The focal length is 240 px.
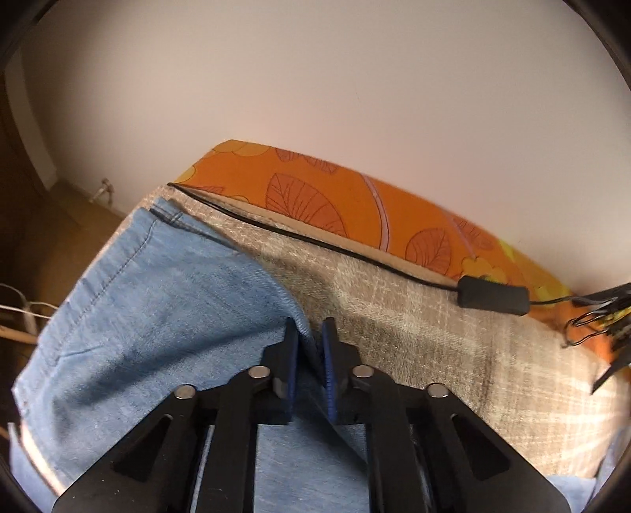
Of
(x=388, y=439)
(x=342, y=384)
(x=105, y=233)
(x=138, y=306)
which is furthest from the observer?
(x=105, y=233)

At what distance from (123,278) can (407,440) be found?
0.177 metres

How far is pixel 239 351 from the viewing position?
123mm

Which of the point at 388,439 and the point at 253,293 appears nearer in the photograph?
the point at 388,439

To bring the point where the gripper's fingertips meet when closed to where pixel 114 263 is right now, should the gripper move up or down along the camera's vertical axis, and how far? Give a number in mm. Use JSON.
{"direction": "up", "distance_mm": 34}

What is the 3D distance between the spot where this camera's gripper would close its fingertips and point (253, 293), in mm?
39

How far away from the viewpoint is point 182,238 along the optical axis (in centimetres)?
15.5

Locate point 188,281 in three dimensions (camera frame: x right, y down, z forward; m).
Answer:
(-0.077, 0.012, 0.137)

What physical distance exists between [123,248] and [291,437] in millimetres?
167

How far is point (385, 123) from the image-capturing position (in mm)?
218

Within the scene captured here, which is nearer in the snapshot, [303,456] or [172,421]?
[172,421]

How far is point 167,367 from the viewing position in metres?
0.112

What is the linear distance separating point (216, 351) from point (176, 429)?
77mm

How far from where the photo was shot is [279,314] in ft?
0.443

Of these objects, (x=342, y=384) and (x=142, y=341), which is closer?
(x=342, y=384)

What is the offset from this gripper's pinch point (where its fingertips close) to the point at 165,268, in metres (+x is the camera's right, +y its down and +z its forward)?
(-0.098, -0.031, 0.010)

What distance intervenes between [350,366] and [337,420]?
0.072ft

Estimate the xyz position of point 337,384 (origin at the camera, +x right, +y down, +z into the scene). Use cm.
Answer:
(0.8, 4.1, 7.5)

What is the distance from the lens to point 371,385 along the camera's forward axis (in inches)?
2.77

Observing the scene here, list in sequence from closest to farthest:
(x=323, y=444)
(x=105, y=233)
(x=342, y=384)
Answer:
(x=342, y=384)
(x=323, y=444)
(x=105, y=233)

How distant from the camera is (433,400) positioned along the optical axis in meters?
0.061

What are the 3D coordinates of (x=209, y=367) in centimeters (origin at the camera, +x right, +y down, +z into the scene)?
(-5.6, 5.7, 11.5)

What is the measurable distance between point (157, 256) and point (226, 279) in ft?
0.190

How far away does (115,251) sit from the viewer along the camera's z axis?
137 millimetres

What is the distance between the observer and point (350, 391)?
2.89 inches

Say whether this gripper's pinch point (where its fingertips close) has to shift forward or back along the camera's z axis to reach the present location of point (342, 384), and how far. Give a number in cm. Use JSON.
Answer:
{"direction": "back", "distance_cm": 5.6}

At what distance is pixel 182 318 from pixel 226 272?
3.9cm
